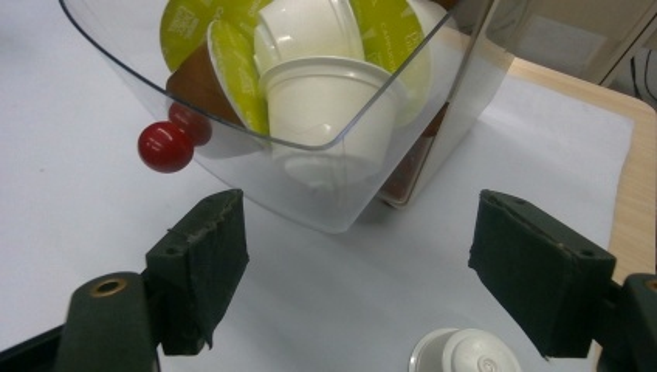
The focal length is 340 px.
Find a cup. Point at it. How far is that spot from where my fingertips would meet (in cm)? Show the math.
Where the fingertips would meet: at (354, 205), depth ~ 11.2 cm
Cup: at (319, 89), depth ~ 10.7 cm
Forward = object depth - fingertip depth = 10.7 - 11.2 = -0.5 cm
Right of the fingertips ~ -1.1 cm
Down from the fingertips ~ -3.7 cm
Distance = sqrt(forward**2 + right**2 + down**2) = sqrt((-0.5)**2 + (-1.1)**2 + (-3.7)**2) = 3.9 cm
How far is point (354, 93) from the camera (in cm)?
10.7
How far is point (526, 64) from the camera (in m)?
0.414
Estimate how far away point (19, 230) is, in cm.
21.0
